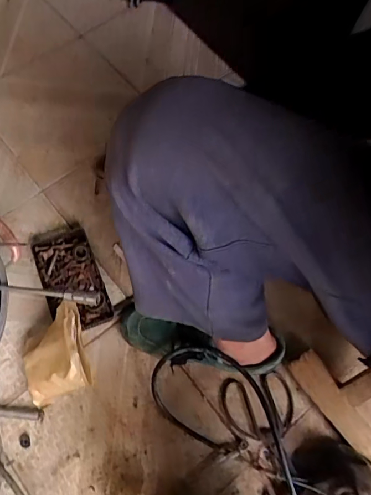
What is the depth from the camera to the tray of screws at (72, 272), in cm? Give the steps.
Edge pixels: (53, 230), (86, 329)
Real span across the view ≈ 19.0 cm
Span in the image = sqrt((86 - 53)^2 + (329 - 230)^2) = 104 px
Focal length ≈ 430 px
Depth = focal length * real span / span in the image = 430 * 19.0 / 104 = 78.6 cm
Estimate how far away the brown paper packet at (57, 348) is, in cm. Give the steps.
Edge pixels: (61, 301), (80, 388)
Real span across the view ≈ 13.6 cm
Span in the image = sqrt((80 - 61)^2 + (388 - 301)^2) = 89 px
Depth = focal length * real span / span in the image = 430 * 13.6 / 89 = 65.7 cm
